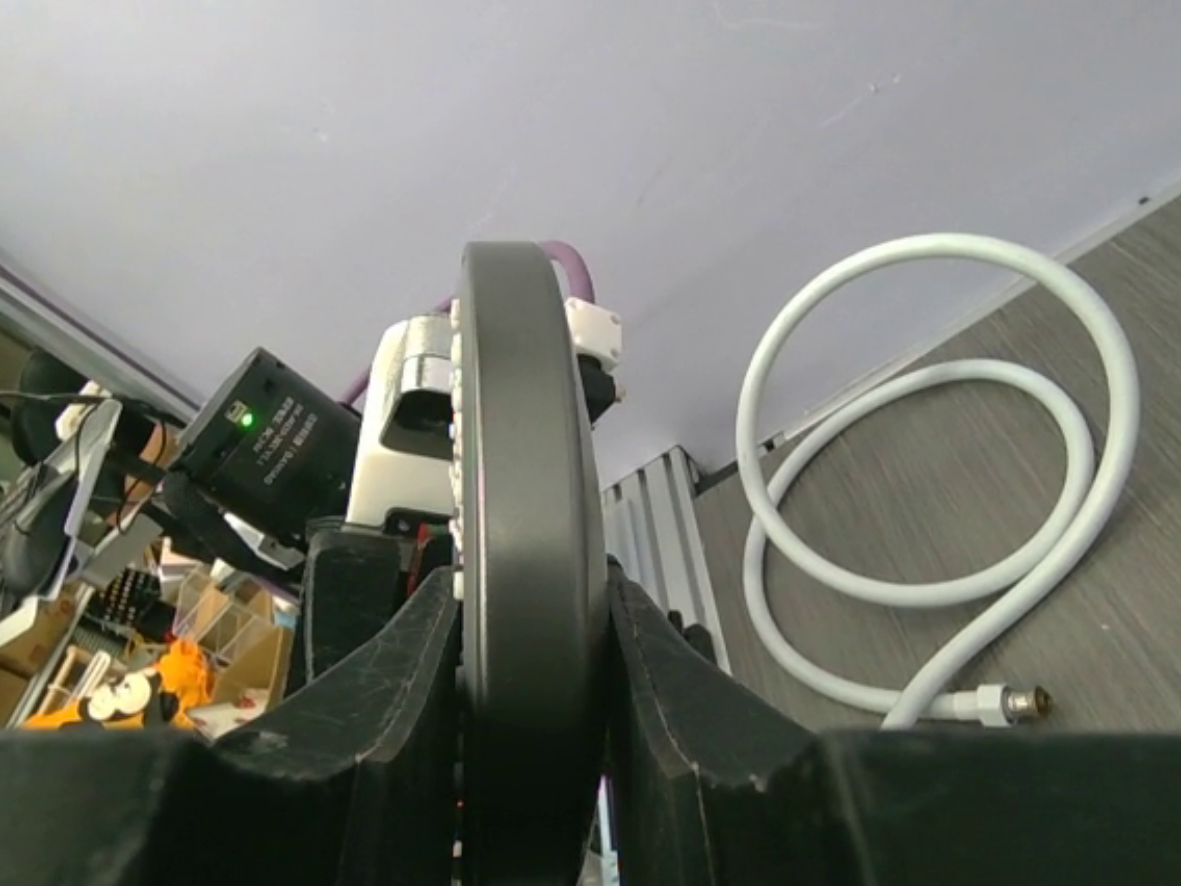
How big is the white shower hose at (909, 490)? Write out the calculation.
Real span ≈ 28.4 cm
Opposite edges: (826, 696), (1011, 243)
Apparent span = √((1011 − 826)² + (696 − 243)²) = 489 px
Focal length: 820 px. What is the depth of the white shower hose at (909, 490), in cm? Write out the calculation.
Depth = focal length × real span ÷ apparent span = 820 × 28.4 ÷ 489 = 47.6 cm
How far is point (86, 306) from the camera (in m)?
0.669
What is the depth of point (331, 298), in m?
0.668
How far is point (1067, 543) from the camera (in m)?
0.449
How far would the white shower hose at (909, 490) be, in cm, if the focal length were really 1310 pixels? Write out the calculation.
Depth = focal length × real span ÷ apparent span = 1310 × 28.4 ÷ 489 = 76.1 cm
